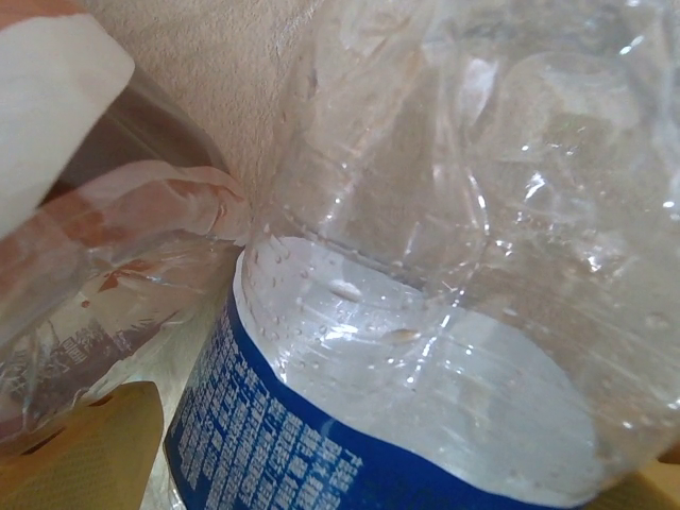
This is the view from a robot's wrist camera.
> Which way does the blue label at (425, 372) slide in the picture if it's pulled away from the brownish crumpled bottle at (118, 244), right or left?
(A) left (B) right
(B) right
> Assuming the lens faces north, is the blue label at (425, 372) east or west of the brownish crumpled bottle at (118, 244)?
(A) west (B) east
(B) east
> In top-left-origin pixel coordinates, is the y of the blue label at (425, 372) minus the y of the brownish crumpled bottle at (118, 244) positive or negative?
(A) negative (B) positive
(B) positive
